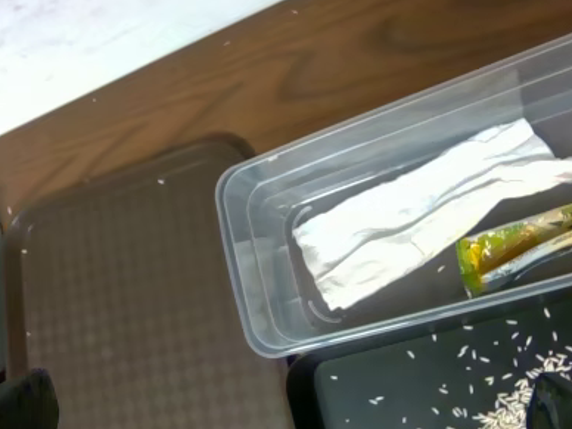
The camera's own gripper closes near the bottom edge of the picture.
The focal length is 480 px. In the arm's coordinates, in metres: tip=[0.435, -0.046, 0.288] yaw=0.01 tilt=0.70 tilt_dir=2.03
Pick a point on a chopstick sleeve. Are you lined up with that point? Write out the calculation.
Chopstick sleeve: at (416, 217)
Spot straight below the gripper: (420, 352)
Gap right in the image ≈ 0.003 m
Gap up in the image ≈ 0.102 m
Image right, in the arm's axes = (cos(yaw), sin(yaw)) = (cos(0.01), sin(0.01)) = (1.000, 0.010)
Image up, in the arm's axes = (-sin(yaw), cos(yaw)) = (-0.010, 1.000)
Move = gap right × image right + gap up × image up = 0.003 × (1.000, 0.010) + 0.102 × (-0.010, 1.000) = (0.002, 0.102) m
Target = tip + move = (0.435, -0.046) + (0.002, 0.102) = (0.437, 0.056) m
Distance to move = √(0.002² + 0.102²) = 0.102 m
Lined up (within 0.02 m)? 0.102 ≥ 0.02, so no
